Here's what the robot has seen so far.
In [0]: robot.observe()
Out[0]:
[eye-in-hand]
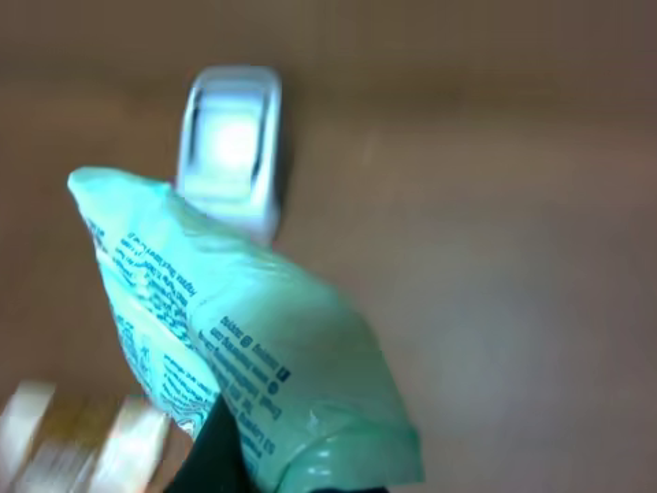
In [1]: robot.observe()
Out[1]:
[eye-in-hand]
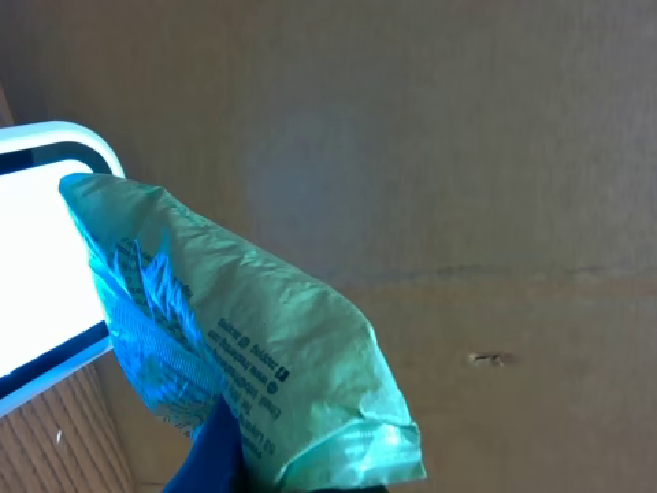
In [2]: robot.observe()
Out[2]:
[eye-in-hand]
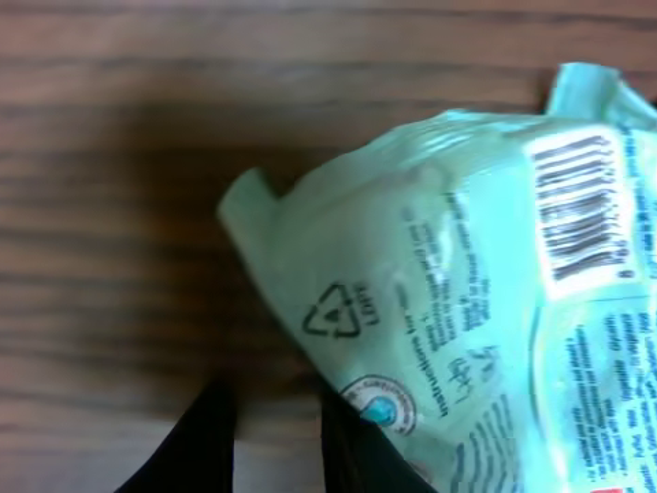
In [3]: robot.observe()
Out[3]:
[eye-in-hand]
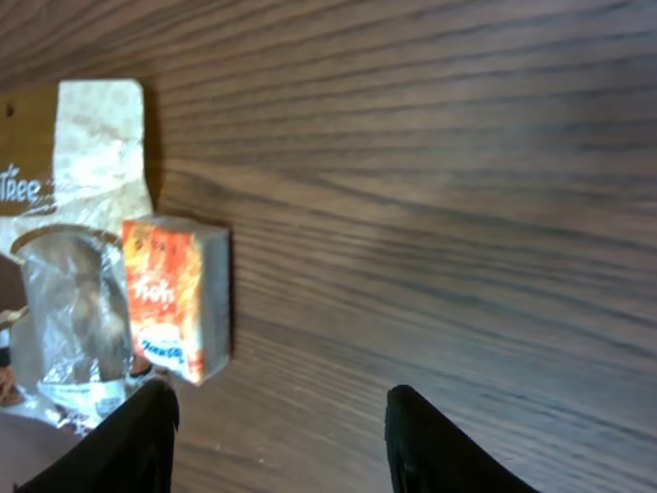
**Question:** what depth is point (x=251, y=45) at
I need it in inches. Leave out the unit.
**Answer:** 7.1

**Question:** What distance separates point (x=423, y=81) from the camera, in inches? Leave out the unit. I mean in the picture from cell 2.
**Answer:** 3.6

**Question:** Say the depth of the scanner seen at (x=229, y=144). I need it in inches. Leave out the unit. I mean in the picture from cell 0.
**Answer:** 15.2

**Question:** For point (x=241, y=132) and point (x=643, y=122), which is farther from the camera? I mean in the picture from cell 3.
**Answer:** point (x=241, y=132)

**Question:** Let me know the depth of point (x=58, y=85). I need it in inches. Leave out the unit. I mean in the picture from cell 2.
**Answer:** 3.0

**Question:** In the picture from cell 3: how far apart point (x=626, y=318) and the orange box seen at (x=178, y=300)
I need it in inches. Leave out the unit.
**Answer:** 6.6

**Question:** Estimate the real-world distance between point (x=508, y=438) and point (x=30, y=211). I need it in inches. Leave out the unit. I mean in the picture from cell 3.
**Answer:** 9.2

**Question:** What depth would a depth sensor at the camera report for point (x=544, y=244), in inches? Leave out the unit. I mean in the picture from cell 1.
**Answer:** 7.4

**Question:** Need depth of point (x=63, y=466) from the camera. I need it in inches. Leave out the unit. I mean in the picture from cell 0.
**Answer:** 14.3

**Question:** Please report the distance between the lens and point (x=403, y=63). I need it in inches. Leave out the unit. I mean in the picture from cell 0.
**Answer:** 14.5

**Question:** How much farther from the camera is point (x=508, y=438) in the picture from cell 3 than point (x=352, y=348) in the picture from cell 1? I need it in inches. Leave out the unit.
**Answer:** 3.8

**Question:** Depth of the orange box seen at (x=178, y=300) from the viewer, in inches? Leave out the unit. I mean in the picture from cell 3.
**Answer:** 7.8

